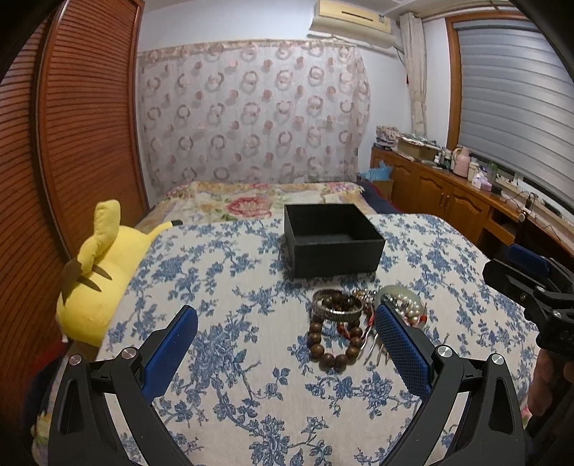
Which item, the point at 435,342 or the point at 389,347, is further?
the point at 435,342

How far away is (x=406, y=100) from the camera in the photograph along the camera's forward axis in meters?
1.790

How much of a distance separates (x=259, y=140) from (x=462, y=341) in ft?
7.001

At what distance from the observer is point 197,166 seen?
1.949m

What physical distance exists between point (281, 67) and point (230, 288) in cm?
215.5

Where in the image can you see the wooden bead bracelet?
(335, 340)

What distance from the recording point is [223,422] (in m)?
0.138

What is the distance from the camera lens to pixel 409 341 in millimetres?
74

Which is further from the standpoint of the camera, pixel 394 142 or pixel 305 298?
pixel 394 142

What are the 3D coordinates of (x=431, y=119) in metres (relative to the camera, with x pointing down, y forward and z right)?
(-1.242, 1.588, 1.436)

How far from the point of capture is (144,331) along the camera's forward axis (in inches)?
8.28

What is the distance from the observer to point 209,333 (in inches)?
8.68

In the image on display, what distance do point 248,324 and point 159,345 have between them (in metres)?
0.172

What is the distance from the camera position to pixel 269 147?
6.545 ft

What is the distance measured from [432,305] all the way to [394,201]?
6.189ft

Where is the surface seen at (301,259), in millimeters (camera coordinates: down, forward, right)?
(20, 288, 19)

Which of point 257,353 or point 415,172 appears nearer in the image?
point 257,353

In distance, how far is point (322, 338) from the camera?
22.1 cm
